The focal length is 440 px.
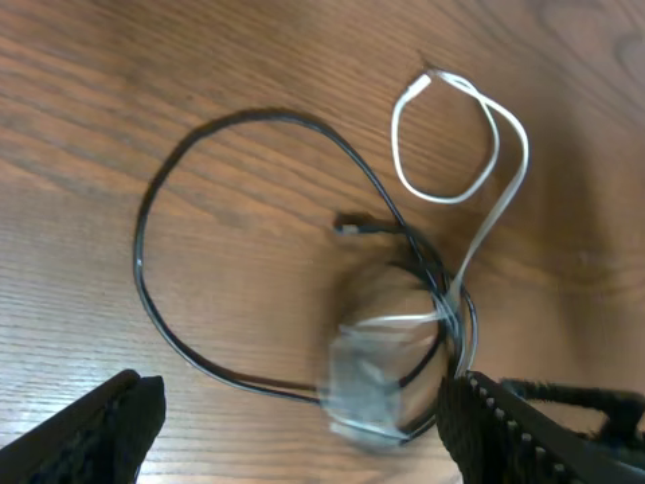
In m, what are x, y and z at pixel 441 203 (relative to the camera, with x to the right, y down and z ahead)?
(0.098, -0.032, 0.367)

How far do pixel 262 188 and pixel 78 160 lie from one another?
109 millimetres

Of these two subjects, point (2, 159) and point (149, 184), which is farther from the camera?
point (149, 184)

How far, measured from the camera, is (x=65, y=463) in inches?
2.53

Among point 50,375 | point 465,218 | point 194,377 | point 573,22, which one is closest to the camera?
point 50,375

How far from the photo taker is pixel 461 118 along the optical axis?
0.366m

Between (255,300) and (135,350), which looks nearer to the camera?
(135,350)

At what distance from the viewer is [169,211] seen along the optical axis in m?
0.260

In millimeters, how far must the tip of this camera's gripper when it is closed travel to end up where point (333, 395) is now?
258

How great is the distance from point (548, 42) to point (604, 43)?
8.7 centimetres

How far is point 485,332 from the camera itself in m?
0.415

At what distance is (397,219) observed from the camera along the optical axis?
0.346m

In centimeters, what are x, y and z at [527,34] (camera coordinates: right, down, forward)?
(18.1, -18.4, 39.3)

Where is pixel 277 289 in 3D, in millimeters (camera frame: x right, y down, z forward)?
(-32, 33, 302)

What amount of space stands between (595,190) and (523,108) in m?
0.146

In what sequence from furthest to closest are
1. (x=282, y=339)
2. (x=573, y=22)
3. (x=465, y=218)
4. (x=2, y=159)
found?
(x=573, y=22)
(x=465, y=218)
(x=282, y=339)
(x=2, y=159)

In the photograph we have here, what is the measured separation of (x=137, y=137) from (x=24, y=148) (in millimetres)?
57

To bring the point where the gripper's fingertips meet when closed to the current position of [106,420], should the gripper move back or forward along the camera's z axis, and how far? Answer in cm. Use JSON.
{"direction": "back", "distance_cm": 1.8}

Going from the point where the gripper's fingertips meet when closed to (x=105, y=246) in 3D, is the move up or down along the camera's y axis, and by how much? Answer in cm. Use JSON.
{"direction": "up", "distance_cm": 3.1}

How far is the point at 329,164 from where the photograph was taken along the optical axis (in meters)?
0.310

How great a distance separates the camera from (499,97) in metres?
0.386

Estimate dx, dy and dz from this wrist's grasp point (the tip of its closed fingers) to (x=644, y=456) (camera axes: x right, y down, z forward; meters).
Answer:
(0.152, 0.064, 0.109)

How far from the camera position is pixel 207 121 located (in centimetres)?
26.4

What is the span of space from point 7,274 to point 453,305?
0.330 m

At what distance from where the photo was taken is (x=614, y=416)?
0.845 feet

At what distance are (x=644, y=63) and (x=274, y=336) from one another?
1.635 feet

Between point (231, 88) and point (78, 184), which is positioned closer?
point (78, 184)
